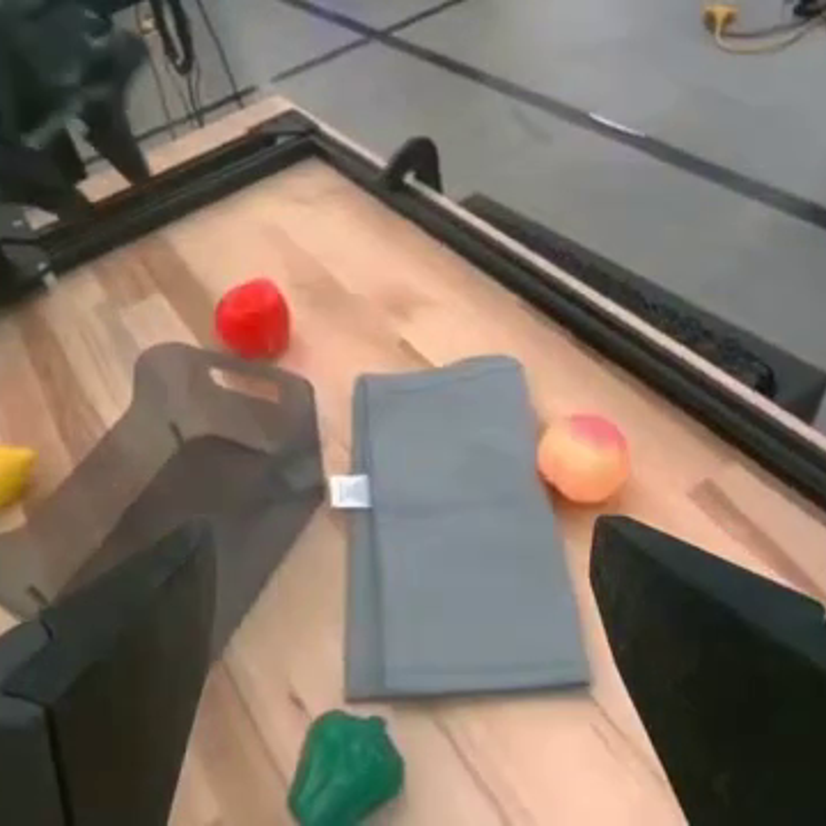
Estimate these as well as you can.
Prompt: Which side of centre, right or left, is the only one the pink-orange peach is present in?
Response: right

Prompt: When carrying the pink-orange peach past obstacles, does the arm need more clearance than with the grey-blue cloth at x=462, y=606?
Response: no

Prompt: Which way must the camera pan, left or right, for the pink-orange peach to leave the frame without ever passing the middle?
Response: left

Prompt: To describe the grey-blue cloth at x=462, y=606 compared to the pink-orange peach in real life, which word is inaccurate, smaller or bigger?
Response: smaller

